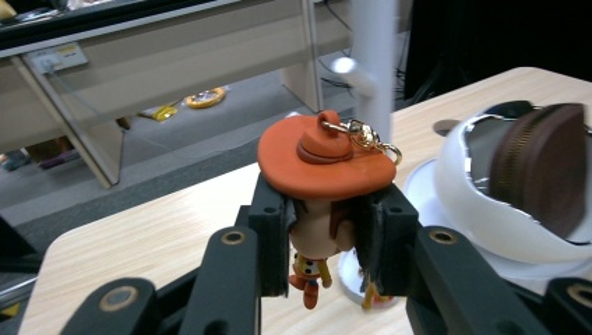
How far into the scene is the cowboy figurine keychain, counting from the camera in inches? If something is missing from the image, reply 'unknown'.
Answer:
3.4 inches
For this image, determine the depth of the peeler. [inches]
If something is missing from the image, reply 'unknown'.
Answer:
unknown
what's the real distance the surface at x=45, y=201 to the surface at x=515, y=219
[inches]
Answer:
77.9 inches
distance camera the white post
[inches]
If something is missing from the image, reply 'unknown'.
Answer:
5.4 inches
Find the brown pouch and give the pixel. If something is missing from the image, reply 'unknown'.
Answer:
x=542, y=168
